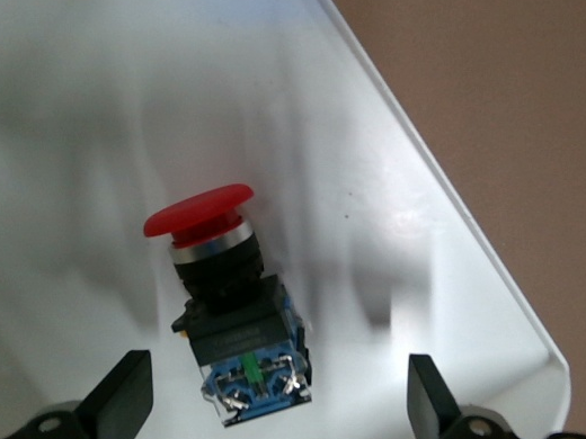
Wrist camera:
Estimate the straight-line distance from the gripper tips to the red-capped button seen at (205, 215).
A) 6.5 cm B) 3.4 cm
A) 6.5 cm
